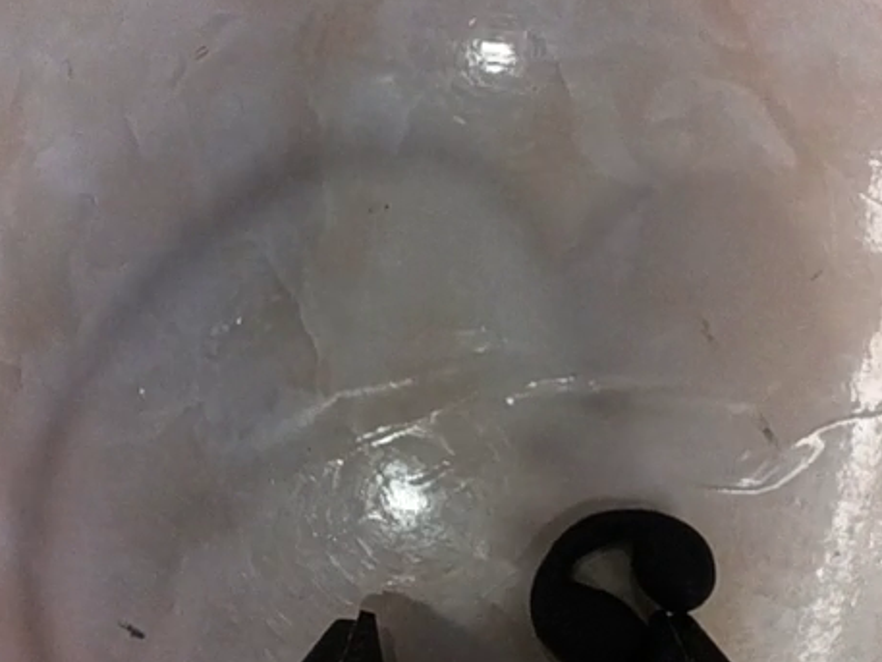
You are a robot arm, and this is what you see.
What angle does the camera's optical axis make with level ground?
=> 79 deg
